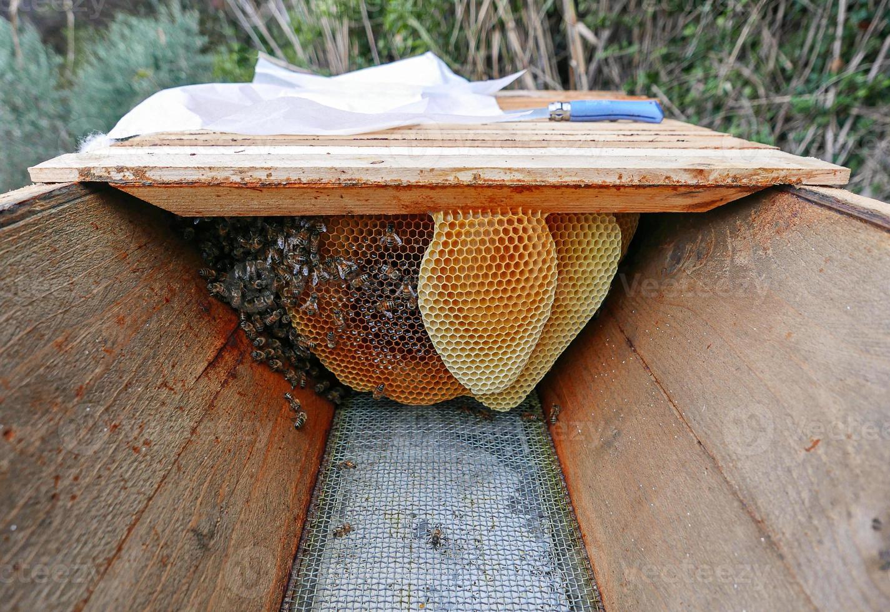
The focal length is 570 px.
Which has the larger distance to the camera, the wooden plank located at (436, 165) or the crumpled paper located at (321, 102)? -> the crumpled paper
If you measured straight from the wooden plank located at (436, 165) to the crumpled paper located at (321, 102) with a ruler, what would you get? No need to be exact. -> 198 mm
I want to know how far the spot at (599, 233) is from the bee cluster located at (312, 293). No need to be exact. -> 212 mm
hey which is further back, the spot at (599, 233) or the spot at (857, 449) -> the spot at (599, 233)
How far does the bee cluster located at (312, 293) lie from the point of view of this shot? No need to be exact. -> 420 mm
